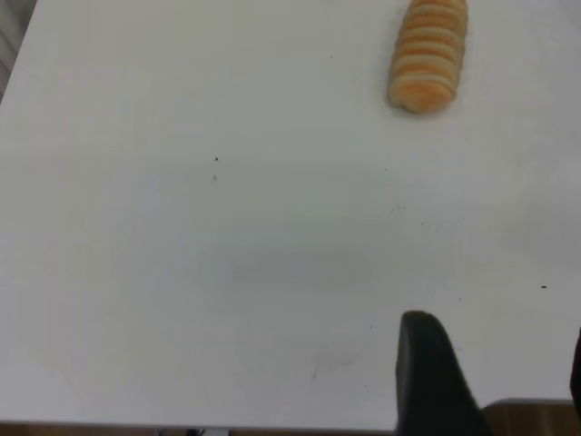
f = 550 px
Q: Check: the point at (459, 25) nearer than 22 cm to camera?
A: No.
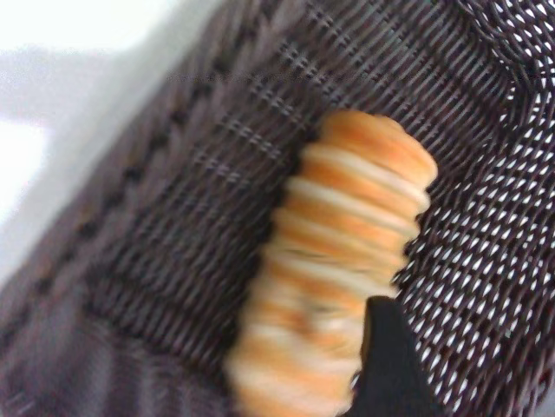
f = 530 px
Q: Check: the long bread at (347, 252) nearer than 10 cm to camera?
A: No.
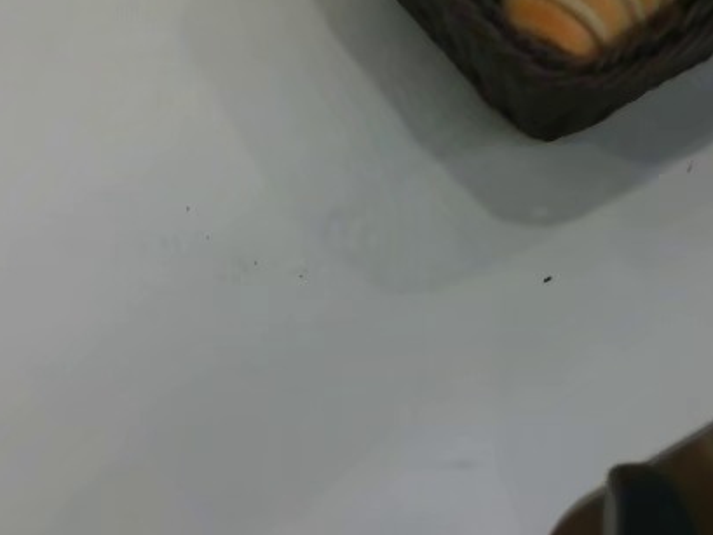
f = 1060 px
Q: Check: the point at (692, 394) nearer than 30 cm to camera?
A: No.
